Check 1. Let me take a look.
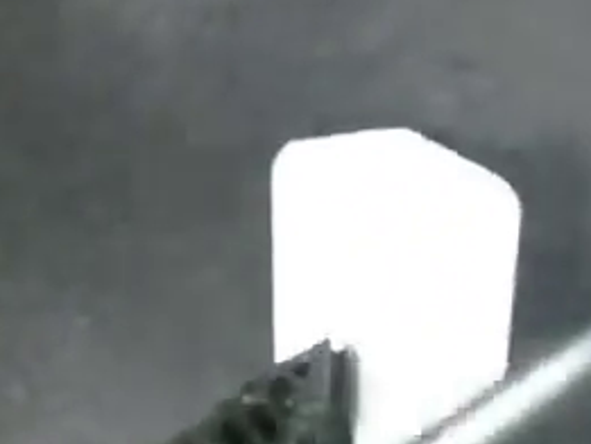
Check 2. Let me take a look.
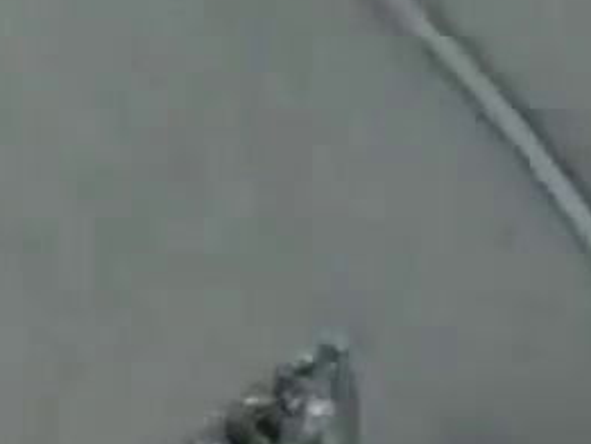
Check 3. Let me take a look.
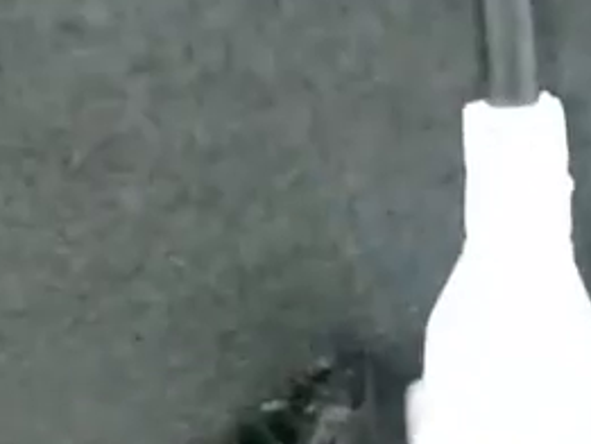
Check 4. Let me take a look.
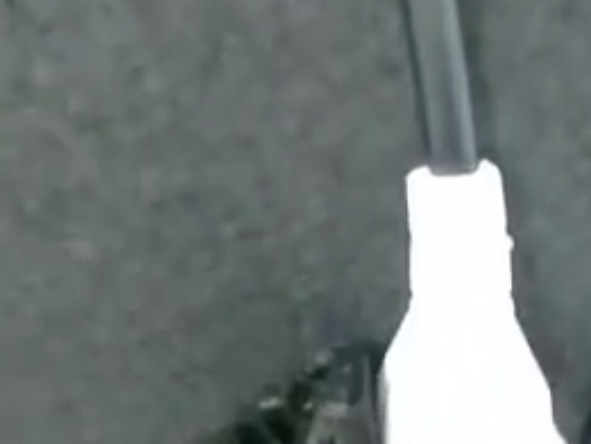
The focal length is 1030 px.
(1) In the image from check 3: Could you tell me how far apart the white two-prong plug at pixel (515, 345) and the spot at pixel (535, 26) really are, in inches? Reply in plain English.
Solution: The real-world distance between the white two-prong plug at pixel (515, 345) and the spot at pixel (535, 26) is approximately 1.4 inches.
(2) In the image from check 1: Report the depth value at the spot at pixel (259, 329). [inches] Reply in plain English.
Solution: From where the picture was taken, the spot at pixel (259, 329) is about 6.1 inches away.
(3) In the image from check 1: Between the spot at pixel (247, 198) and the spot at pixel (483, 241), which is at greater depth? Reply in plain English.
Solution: Comparing the spot at pixel (483, 241) and the spot at pixel (247, 198), the more distant object is the spot at pixel (247, 198).
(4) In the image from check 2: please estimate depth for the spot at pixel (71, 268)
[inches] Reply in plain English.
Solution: Measured from the camera, the spot at pixel (71, 268) is 8.0 inches away.
